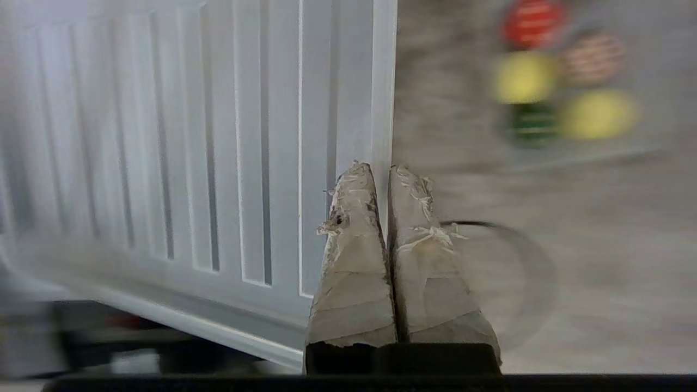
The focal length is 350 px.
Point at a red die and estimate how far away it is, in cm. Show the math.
Pixel: (534, 23)
Opposite edges: (504, 25), (562, 25)
Apparent size = 562 - 504 = 58 px
Actual size ≈ 6.9 cm
Distance = focal length × actual size / apparent size = 350 × 6.9 / 58 = 41.6 cm
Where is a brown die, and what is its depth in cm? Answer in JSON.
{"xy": [594, 57], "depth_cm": 45.1}
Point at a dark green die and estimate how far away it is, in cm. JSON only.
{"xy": [531, 123], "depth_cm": 49.9}
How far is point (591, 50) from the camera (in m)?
0.448
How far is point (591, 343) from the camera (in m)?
0.649
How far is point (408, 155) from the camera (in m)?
0.545
